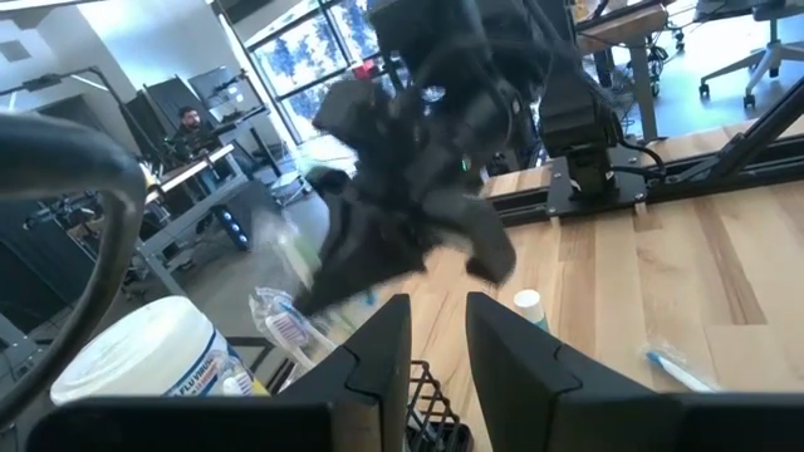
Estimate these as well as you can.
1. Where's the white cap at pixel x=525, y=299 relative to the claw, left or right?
Right
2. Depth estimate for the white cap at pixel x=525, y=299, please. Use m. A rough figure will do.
0.34 m
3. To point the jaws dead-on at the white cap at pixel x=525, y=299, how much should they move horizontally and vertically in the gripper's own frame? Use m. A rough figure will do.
Right: 0.09 m and down: 0.12 m
